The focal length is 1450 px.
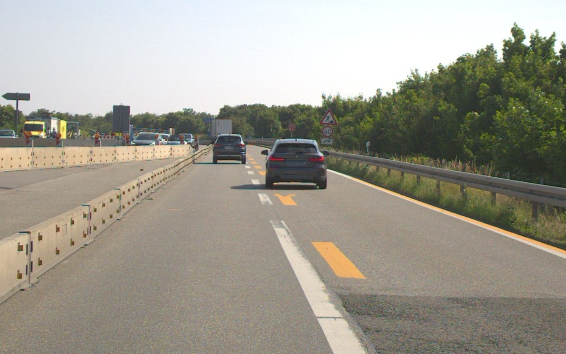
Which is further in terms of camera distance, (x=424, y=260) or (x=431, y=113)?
(x=431, y=113)

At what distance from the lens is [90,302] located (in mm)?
12771

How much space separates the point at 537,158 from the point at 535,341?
35.6 metres

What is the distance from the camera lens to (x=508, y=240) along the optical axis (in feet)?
72.0

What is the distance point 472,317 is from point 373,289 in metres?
2.04

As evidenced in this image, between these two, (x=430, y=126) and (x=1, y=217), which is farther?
(x=430, y=126)

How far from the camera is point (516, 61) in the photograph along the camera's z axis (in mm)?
64197

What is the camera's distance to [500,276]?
16467 millimetres

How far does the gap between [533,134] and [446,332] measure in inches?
1362

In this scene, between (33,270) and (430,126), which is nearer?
(33,270)

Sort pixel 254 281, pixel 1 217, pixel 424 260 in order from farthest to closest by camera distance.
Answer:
1. pixel 1 217
2. pixel 424 260
3. pixel 254 281

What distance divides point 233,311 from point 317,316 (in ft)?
2.55

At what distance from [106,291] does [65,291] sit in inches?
15.8

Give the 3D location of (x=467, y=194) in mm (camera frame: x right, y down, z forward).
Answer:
(4203, 405, 33234)

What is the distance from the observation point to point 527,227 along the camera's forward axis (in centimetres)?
2538

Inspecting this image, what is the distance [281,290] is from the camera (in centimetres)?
1426

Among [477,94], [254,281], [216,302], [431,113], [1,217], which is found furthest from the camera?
[431,113]

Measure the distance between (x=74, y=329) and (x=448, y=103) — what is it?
6023cm

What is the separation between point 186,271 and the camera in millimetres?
16110

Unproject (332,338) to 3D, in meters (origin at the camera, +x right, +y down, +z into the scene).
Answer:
(0.37, 1.20, 10.90)

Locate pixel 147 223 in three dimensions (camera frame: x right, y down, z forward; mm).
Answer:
(-2301, 779, 24646)

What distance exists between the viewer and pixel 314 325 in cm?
1165

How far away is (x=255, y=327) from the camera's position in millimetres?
11424
